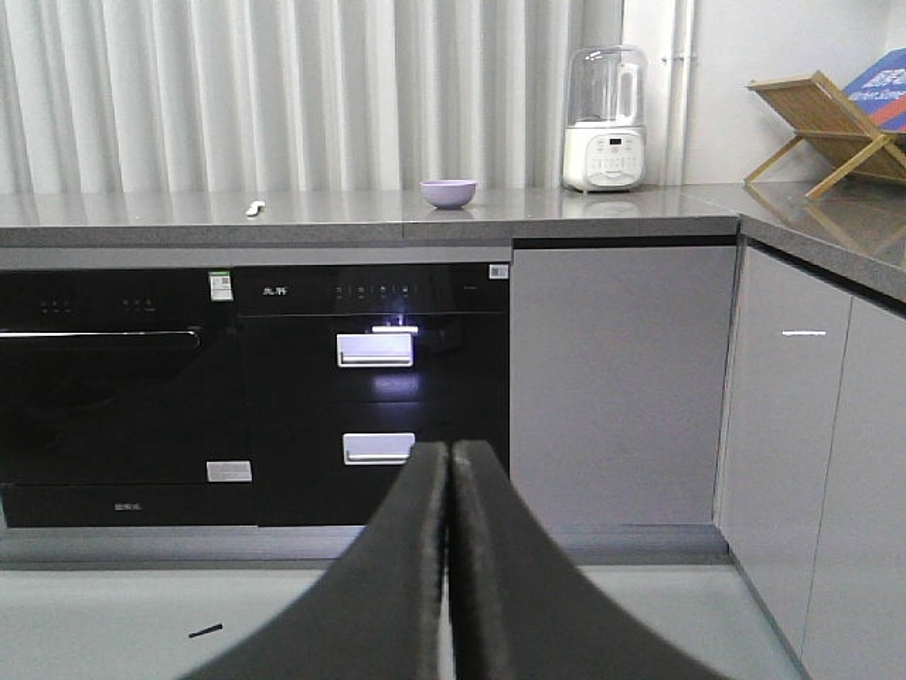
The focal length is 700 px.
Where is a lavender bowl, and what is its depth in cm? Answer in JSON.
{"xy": [449, 193], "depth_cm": 154.2}
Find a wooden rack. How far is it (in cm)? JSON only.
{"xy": [828, 135], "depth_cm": 168.1}
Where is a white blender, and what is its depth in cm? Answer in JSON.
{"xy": [608, 119], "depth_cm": 182.6}
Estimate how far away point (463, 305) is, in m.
1.476
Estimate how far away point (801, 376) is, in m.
1.179
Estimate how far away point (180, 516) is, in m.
1.632
